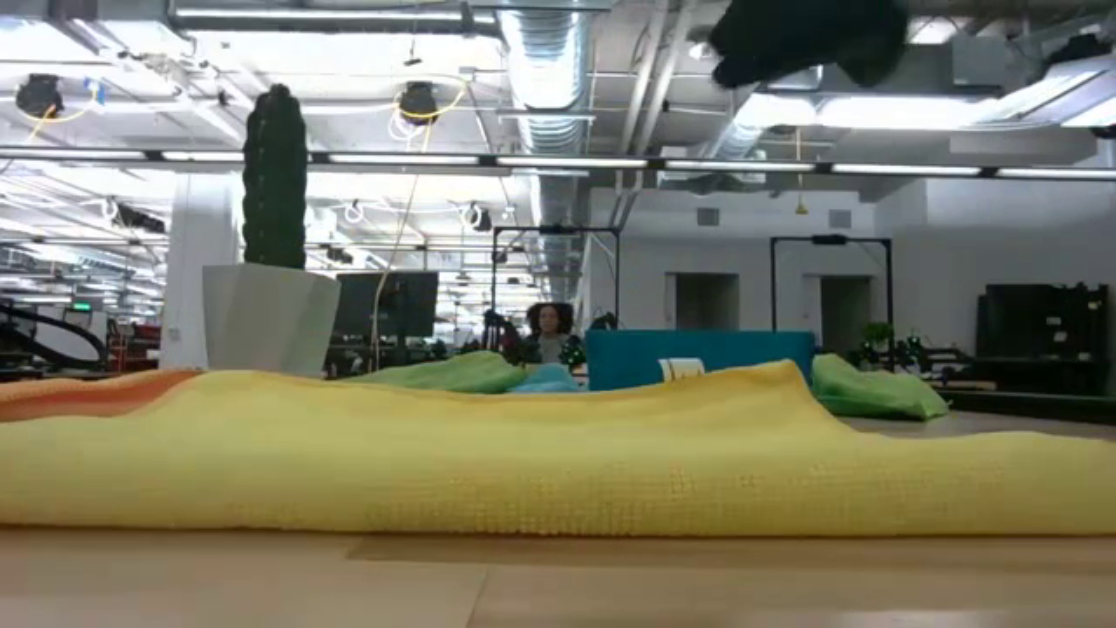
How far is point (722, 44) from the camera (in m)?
0.239
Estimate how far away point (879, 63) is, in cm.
29.2
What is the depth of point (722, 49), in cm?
23.9
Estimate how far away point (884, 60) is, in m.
0.290
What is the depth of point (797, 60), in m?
0.263
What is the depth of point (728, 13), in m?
0.237
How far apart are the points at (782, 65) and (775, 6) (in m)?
0.042
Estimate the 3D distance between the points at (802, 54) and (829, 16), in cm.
2.2
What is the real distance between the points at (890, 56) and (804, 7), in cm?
9.9
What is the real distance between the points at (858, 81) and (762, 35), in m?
0.120
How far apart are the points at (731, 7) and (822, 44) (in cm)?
5.6
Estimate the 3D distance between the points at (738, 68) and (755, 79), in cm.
1.0
